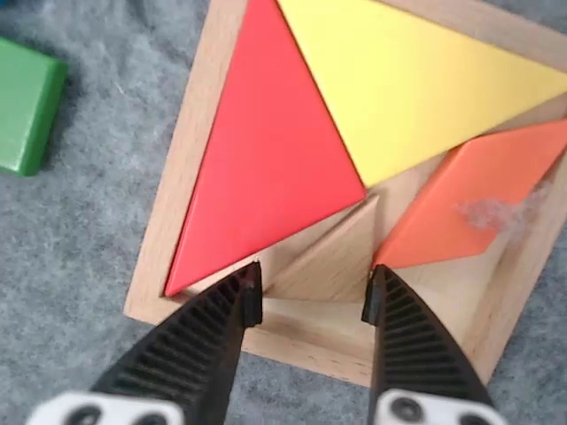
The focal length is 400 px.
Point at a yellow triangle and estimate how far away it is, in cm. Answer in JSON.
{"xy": [407, 80], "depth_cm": 11.5}
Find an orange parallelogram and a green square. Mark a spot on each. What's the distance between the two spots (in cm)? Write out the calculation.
Orange parallelogram: pixel (469, 190), depth ≈ 12.4 cm
Green square: pixel (27, 115), depth ≈ 11.5 cm
Gap across the image ≈ 13.2 cm
Depth gap = 12.4 - 11.5 = 0.9 cm
Distance = sqrt(gap across the image^2 + depth gap^2) = sqrt(13.2^2 + 0.9^2) = 13.2 cm
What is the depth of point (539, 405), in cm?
14.4
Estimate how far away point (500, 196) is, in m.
0.124
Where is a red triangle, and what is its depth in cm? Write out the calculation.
Pixel: (266, 169)
Opposite edges: (207, 144), (364, 190)
Size in pixels = sqrt((364 - 207)^2 + (190 - 144)^2) = 164 px
Real size ≈ 4.8 cm
Distance from the camera = focal length * real size / size in pixels = 400 * 4.8 / 164 = 11.7 cm
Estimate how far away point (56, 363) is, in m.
0.140
